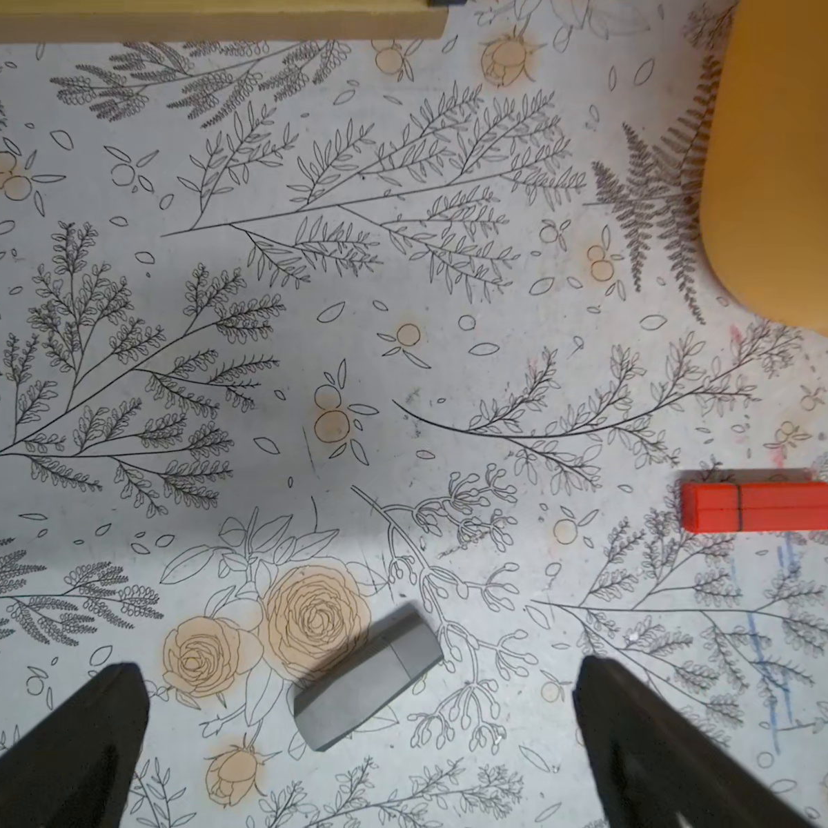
- What's the actual width across the small grey flash drive? Round it.
- 2 cm.
- If I'm looking through this camera, how far away is the small grey flash drive?
1) 25 cm
2) 41 cm
3) 16 cm
- 3
- how long the small grey flash drive in real life
1) 10 cm
2) 5 cm
- 2
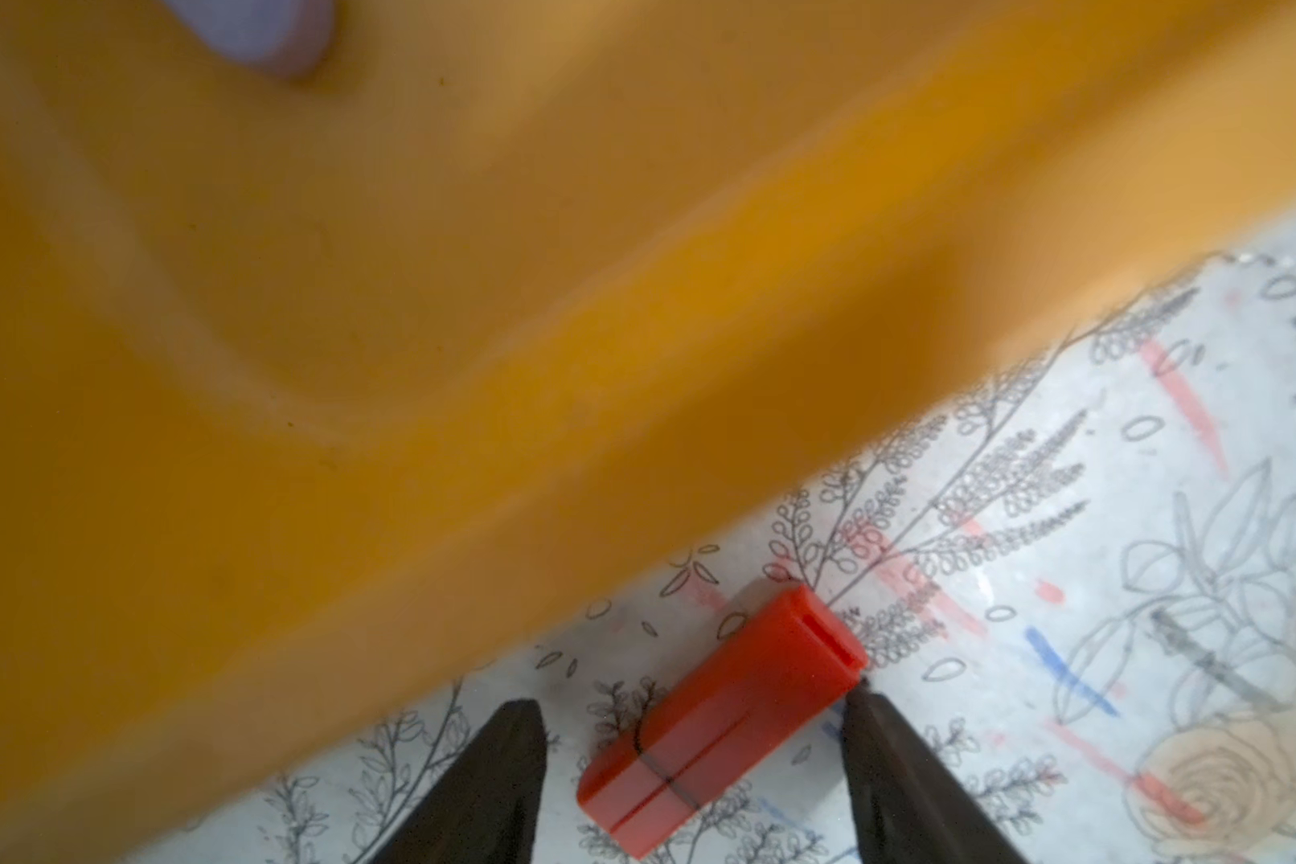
- If I'm looking through this camera, how far away is the red flash drive?
1) 24 cm
2) 39 cm
3) 9 cm
4) 14 cm
- 3
- how long the red flash drive in real life
1) 3 cm
2) 2 cm
3) 5 cm
- 3
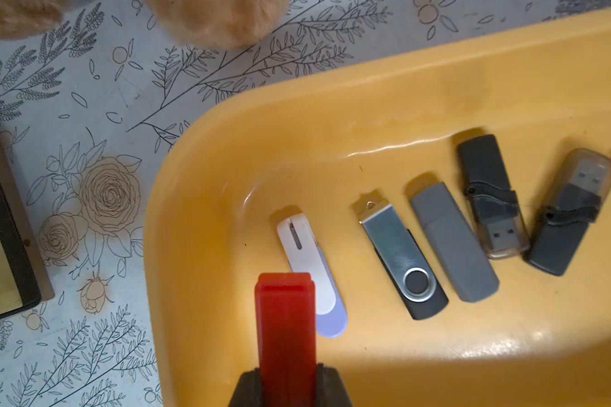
- If I'm looking through this camera, how far away is the black usb flash drive @ 488,193?
1) 7 cm
2) 14 cm
- 2
- how long the black usb flash drive @ 488,193 in real life
1) 10 cm
2) 5 cm
- 2
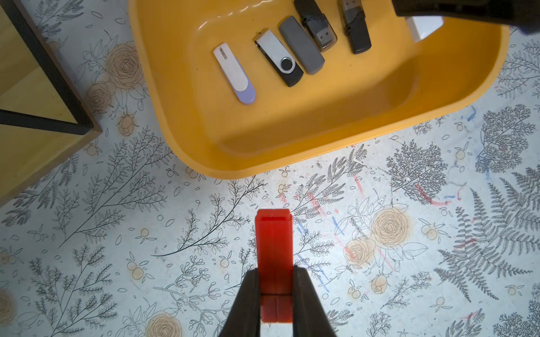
- If I'm looking through this camera, how far away is the red flash drive?
1) 11 cm
2) 7 cm
- 2
